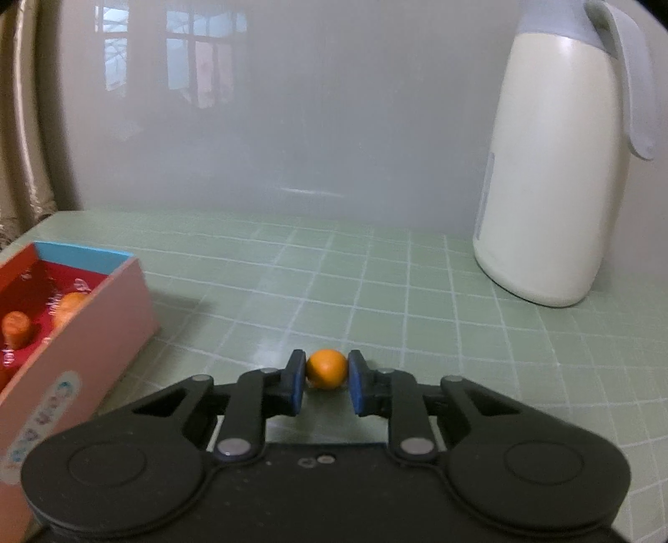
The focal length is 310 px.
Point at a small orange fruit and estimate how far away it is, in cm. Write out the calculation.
Position in the image: (327, 369)
Endpoints: (326, 348), (326, 390)
Size in the image = 390 - 348 = 42 px
True size ≈ 1.9 cm
Depth = focal length · true size / size in the image = 310 · 1.9 / 42 = 14.0 cm
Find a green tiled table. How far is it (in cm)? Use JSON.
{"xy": [376, 292], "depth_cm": 22.8}
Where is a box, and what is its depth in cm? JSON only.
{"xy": [92, 334], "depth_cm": 12.9}
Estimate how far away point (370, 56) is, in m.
0.25
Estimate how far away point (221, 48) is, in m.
0.27
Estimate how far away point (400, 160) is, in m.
0.30
